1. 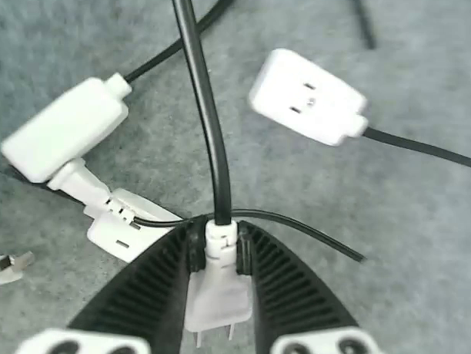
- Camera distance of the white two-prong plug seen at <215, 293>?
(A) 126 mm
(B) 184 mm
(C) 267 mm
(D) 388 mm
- (A)
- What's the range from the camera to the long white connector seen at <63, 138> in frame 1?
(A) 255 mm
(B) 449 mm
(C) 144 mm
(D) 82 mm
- (C)
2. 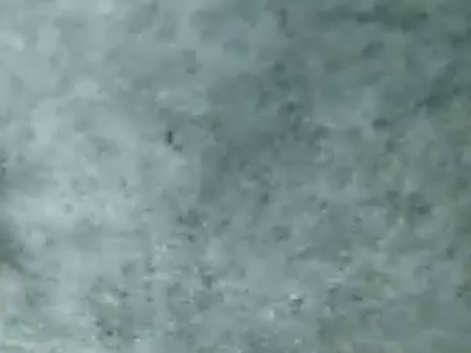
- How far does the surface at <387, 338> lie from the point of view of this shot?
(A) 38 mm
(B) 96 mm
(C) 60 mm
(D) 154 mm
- (D)
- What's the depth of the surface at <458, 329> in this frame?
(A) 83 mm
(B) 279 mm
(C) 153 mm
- (C)
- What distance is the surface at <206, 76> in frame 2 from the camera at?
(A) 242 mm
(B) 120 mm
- (B)
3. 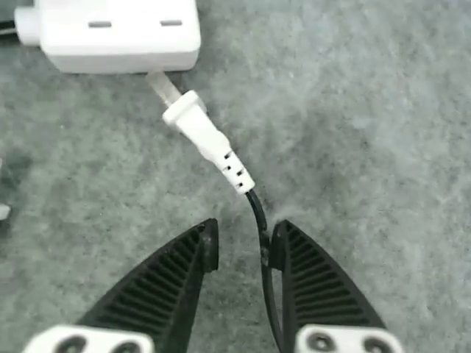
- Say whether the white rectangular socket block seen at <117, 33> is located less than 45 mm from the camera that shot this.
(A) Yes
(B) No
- (B)
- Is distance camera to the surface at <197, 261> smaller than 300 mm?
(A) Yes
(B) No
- (A)
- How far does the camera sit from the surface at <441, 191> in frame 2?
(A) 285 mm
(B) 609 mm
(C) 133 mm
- (C)
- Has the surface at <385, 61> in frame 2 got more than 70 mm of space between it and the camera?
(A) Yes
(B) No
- (A)
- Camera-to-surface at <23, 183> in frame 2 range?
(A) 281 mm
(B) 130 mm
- (B)
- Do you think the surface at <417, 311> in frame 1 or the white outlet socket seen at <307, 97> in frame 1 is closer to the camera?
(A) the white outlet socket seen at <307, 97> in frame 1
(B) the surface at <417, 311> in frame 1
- (A)
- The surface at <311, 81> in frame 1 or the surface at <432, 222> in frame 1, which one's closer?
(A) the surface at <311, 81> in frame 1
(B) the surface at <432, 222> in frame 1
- (A)
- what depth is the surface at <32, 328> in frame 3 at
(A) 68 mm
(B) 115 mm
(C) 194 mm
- (B)
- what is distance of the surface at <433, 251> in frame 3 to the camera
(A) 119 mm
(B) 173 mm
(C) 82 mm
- (B)
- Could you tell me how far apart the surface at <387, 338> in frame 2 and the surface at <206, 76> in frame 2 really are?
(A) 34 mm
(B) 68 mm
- (B)
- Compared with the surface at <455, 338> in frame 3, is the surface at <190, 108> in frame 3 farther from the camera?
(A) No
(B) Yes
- (A)
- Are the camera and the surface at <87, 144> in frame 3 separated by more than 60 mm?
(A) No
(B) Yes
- (B)
